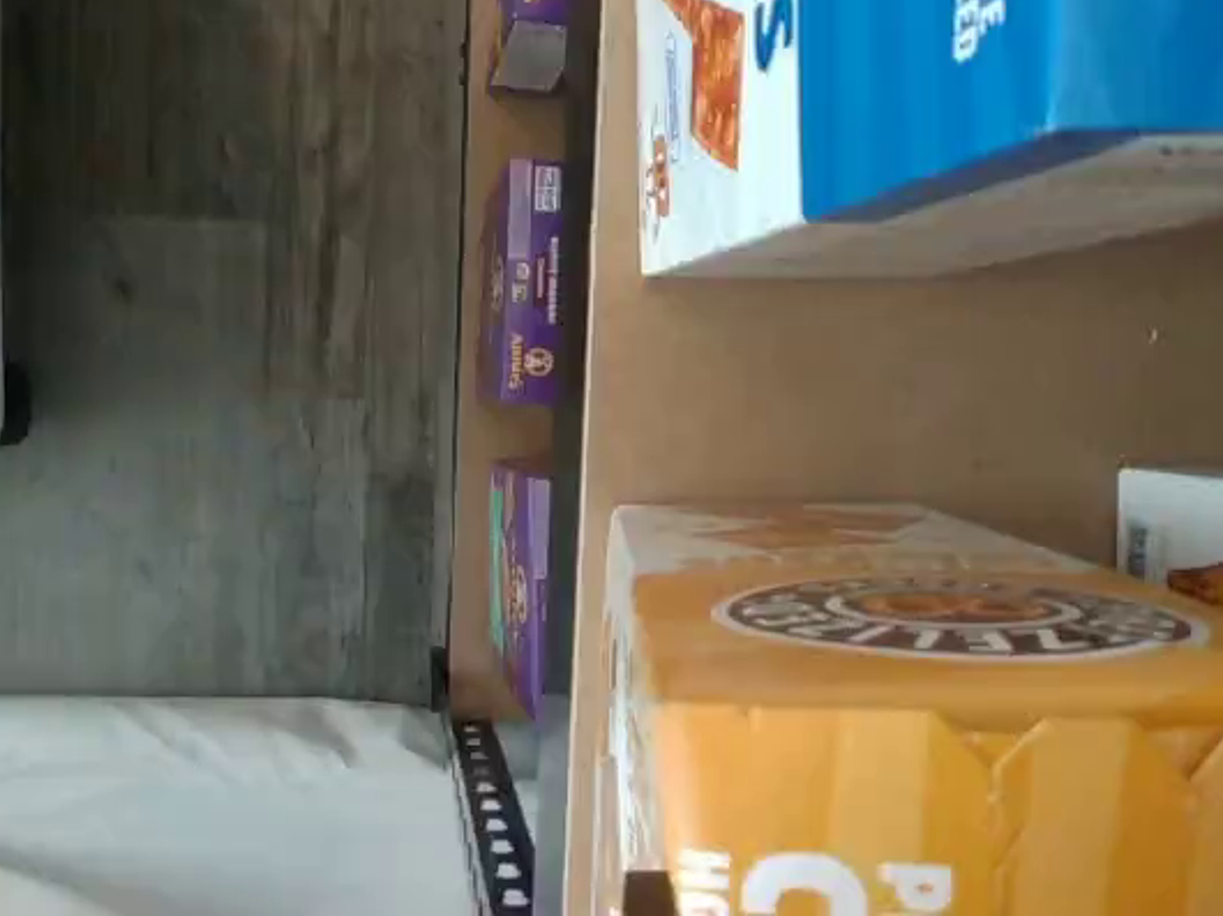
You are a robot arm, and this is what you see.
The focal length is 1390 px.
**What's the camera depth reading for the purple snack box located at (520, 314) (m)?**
0.777 m, roughly.

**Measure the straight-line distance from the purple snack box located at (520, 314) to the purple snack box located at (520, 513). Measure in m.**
Straight line: 0.118 m.

